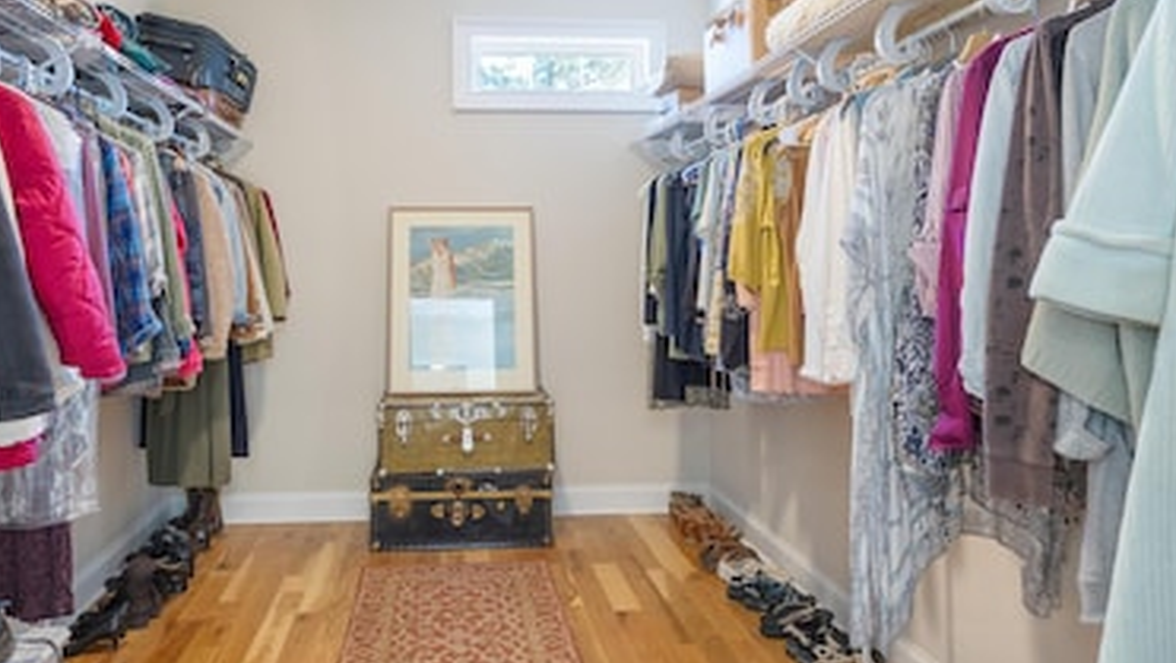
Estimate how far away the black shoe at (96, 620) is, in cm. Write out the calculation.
Opposite edges: (65, 655), (129, 602)
Real size parallel to the image plane ≈ 24.6 cm
Size in the image = √((129 - 65)² + (655 - 602)²) = 83 px
Focal length ≈ 760 px
Distance from the camera = focal length · real size / size in the image = 760 · 24.6 / 83 = 225.3 cm
